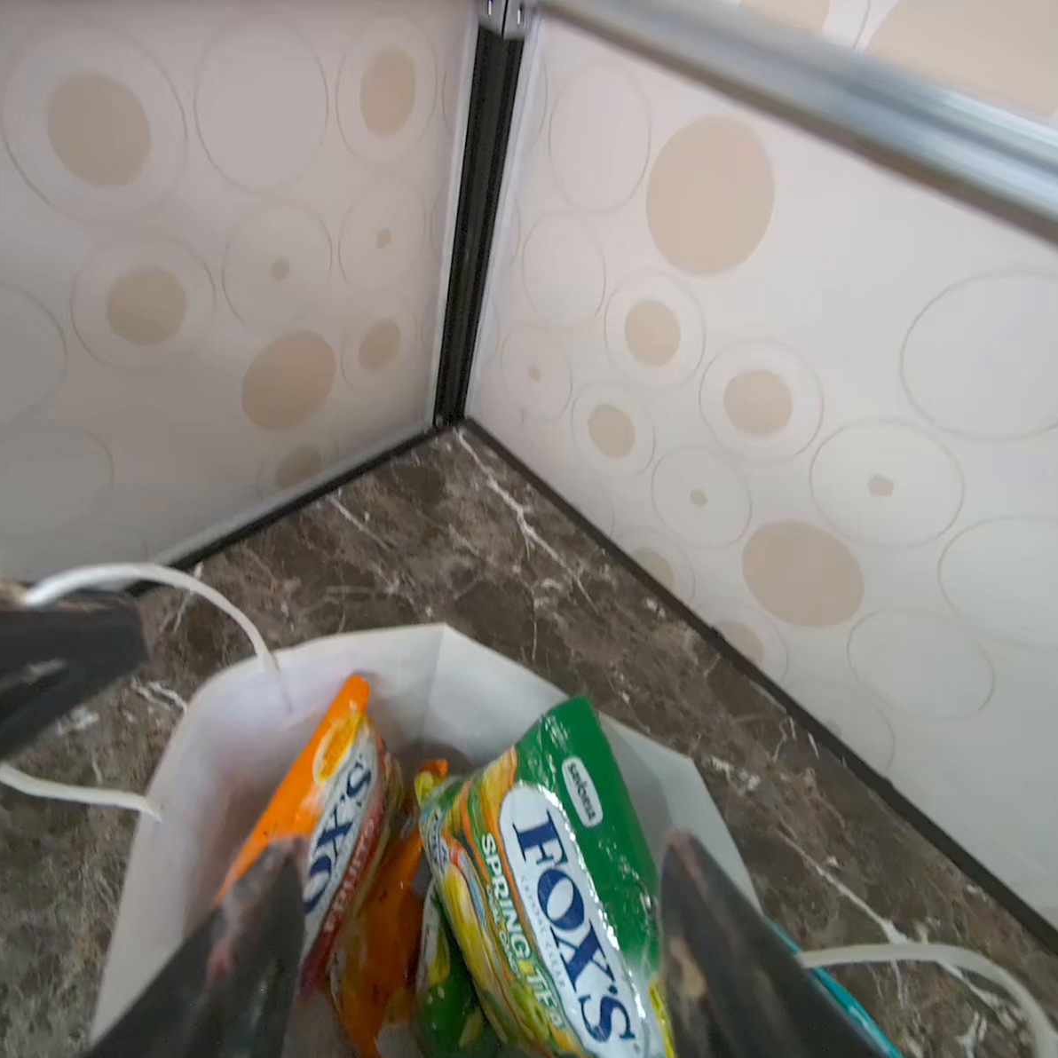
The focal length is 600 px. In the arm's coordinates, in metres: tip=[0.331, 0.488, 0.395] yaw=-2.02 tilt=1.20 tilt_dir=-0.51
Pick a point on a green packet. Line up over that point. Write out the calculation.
Green packet: pixel (559, 877)
Where the gripper would land: (394, 1024)
Error right in the image ≈ 0.052 m
Error up in the image ≈ 0.032 m
Image right, in the arm's axes = (cos(yaw), sin(yaw)) = (cos(-2.02), sin(-2.02)) = (-0.434, -0.901)
Image up, in the arm's axes = (-sin(yaw), cos(yaw)) = (0.901, -0.434)
Move = error right × image right + error up × image up = 0.052 × (-0.434, -0.901) + 0.032 × (0.901, -0.434) = (0.006, -0.061) m
Goal = tip + move = (0.331, 0.488) + (0.006, -0.061) = (0.337, 0.427) m
Length of the move = √(0.006² + (-0.061)²) = 0.061 m
Lined up to begin with (within 0.02 m)? 0.061 ≥ 0.02, so no
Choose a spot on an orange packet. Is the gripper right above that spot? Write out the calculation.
Orange packet: pixel (340, 784)
Where the gripper would land: (394, 1024)
Error right in the image ≈ -0.032 m
Error up in the image ≈ 0.064 m
Image right, in the arm's axes = (cos(yaw), sin(yaw)) = (cos(-2.02), sin(-2.02)) = (-0.434, -0.901)
Image up, in the arm's axes = (-sin(yaw), cos(yaw)) = (0.901, -0.434)
Move = error right × image right + error up × image up = -0.032 × (-0.434, -0.901) + 0.064 × (0.901, -0.434) = (0.072, 0.001) m
Goal = tip + move = (0.331, 0.488) + (0.072, 0.001) = (0.403, 0.489) m
Length of the move = √(0.072² + 0.001²) = 0.072 m
Lined up (within 0.02 m)? 0.072 ≥ 0.02, so no
